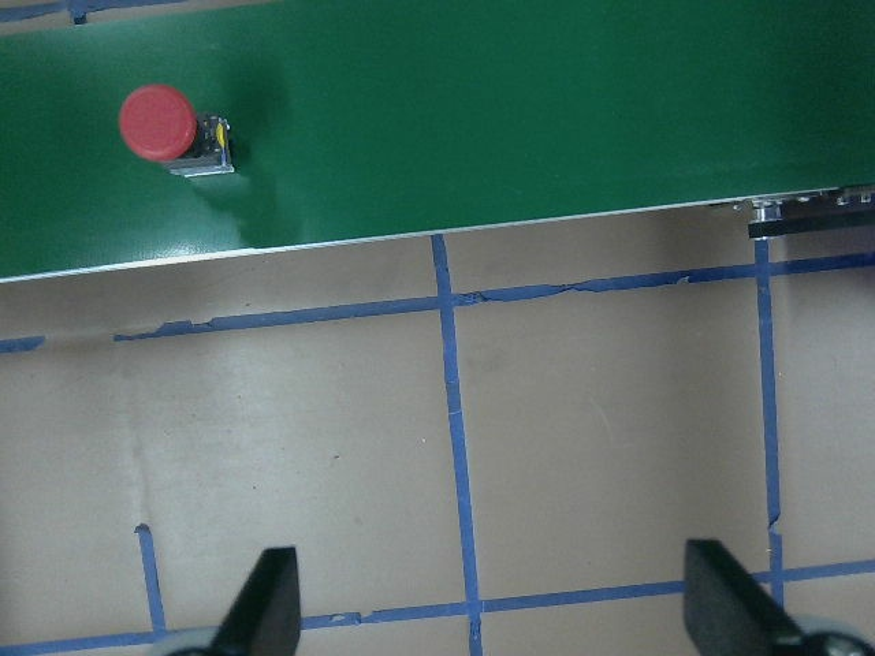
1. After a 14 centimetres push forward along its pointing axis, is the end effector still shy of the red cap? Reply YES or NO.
YES
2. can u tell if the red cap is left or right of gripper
left
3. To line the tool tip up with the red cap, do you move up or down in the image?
up
